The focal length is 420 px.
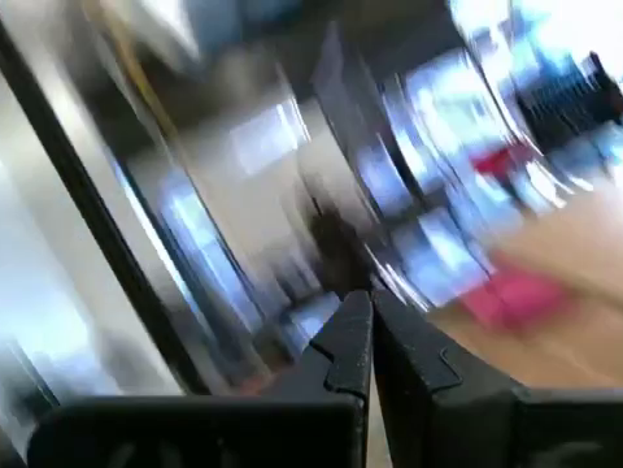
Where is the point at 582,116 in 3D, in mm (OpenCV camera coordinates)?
(1553, -675, 2332)

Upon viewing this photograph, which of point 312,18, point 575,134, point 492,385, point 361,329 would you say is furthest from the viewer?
point 312,18

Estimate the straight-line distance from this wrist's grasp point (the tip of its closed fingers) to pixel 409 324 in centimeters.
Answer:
2.7

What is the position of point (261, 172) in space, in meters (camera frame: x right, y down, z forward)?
(-0.301, -0.375, 2.583)

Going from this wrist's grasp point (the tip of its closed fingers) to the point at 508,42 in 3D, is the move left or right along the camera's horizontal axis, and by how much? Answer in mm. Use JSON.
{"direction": "right", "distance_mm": 1145}

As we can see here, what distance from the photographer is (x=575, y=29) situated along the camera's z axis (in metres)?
2.377

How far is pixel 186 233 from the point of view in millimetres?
2564

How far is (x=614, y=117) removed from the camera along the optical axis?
229.9cm

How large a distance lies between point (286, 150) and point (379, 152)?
56.5 centimetres

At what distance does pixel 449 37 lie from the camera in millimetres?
2476

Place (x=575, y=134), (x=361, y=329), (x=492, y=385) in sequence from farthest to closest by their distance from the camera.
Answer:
(x=575, y=134) → (x=361, y=329) → (x=492, y=385)

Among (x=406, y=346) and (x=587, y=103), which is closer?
(x=406, y=346)

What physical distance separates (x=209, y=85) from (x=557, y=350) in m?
2.532

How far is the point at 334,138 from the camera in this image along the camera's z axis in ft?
8.347

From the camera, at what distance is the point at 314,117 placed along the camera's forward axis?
257.0cm

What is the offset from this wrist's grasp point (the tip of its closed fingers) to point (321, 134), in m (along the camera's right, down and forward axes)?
(0.045, -0.620, 2.448)

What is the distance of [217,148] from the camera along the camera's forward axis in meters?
2.612

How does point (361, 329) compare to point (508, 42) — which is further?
point (508, 42)

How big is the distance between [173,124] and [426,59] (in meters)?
1.583

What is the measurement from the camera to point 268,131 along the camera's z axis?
259.6cm

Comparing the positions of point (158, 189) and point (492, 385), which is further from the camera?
point (158, 189)

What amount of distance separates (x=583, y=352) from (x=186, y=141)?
250.2cm

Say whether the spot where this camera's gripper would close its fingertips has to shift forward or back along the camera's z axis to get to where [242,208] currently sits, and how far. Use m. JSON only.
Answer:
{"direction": "forward", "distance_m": 2.463}

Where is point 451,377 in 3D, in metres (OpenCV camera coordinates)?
(0.021, 0.021, 0.061)

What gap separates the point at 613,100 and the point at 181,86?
254.6cm

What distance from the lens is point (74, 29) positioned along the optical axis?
2.360m

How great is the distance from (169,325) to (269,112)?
2.027 metres
